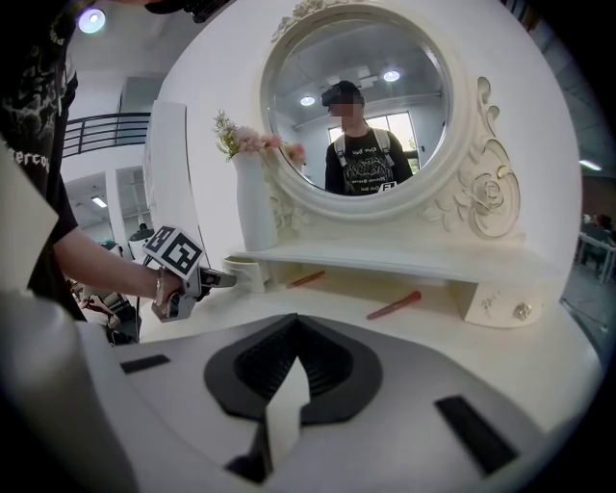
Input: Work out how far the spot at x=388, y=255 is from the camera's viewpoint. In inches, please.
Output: 9
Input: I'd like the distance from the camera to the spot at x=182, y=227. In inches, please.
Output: 31
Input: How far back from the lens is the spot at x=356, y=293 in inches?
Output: 11
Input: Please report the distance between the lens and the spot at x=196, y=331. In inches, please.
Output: 8
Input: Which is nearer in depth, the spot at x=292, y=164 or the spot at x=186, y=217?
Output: spot at x=292, y=164
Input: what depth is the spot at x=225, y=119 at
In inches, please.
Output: 9
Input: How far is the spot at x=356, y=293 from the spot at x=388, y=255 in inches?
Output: 4
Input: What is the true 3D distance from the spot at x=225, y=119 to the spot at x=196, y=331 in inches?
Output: 17
